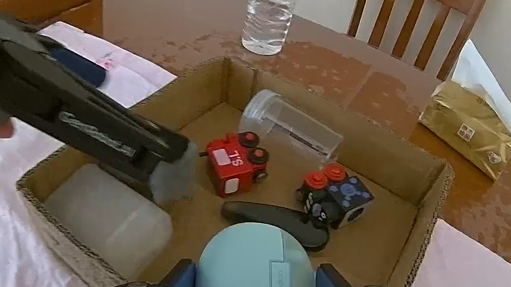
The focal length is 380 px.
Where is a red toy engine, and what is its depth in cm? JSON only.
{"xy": [237, 160], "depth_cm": 31.7}
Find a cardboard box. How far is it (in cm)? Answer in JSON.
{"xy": [384, 245], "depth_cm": 31.8}
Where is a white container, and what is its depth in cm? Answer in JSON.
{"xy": [103, 213], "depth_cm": 24.9}
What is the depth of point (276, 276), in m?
0.130
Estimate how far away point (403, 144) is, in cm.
32.6
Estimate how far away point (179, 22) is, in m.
0.561
